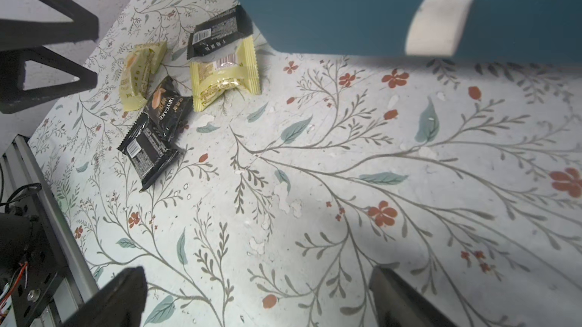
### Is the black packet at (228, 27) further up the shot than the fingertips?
yes

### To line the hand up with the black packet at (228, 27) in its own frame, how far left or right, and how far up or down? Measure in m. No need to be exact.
left: 0.04, up: 0.06

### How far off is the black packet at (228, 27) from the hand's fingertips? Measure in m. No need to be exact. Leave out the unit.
0.28

